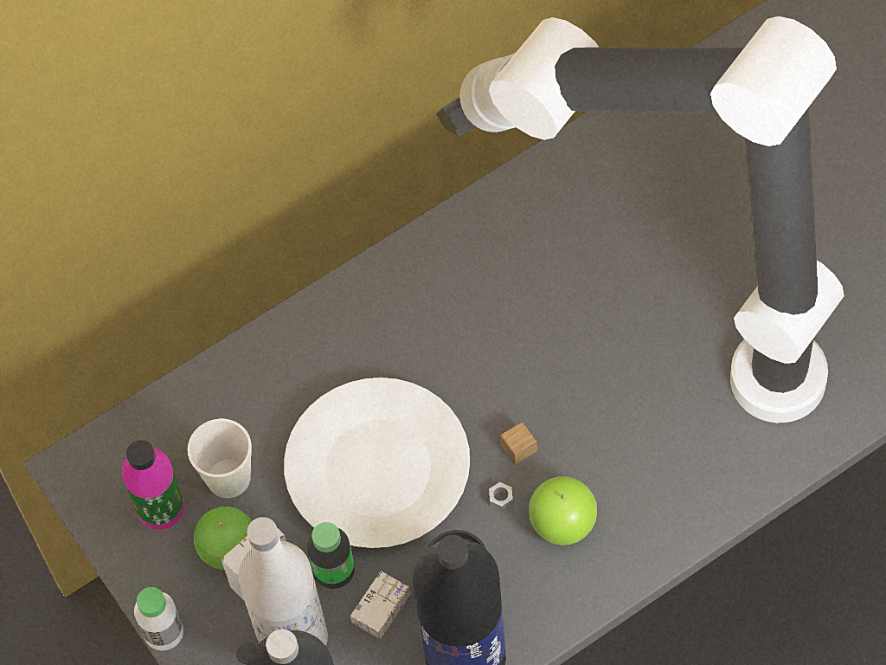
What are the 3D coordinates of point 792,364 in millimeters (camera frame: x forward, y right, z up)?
(2794, 386, -36)

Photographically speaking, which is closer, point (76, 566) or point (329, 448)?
point (329, 448)

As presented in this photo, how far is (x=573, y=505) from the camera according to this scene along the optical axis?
108.93 inches

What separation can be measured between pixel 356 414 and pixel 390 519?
0.136 meters

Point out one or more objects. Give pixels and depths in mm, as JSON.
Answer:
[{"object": "nut", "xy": [503, 503], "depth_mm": 2831}, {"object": "coin", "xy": [245, 652], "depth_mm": 2778}]

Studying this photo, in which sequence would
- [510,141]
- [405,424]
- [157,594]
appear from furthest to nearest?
[510,141] → [405,424] → [157,594]

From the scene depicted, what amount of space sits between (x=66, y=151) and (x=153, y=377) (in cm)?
56.9

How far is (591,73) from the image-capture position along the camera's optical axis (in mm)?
2475

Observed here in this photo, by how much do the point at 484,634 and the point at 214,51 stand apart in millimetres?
711

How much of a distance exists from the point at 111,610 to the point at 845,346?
3.993 ft

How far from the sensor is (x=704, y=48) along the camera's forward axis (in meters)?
2.424

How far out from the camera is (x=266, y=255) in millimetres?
3207

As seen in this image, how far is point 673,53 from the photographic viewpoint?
7.989ft

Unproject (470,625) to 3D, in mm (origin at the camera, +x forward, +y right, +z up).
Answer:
(2558, 28, -296)

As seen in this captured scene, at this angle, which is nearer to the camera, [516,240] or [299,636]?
[299,636]

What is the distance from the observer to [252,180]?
3045 mm

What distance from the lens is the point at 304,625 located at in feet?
8.764

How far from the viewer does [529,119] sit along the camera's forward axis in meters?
2.534
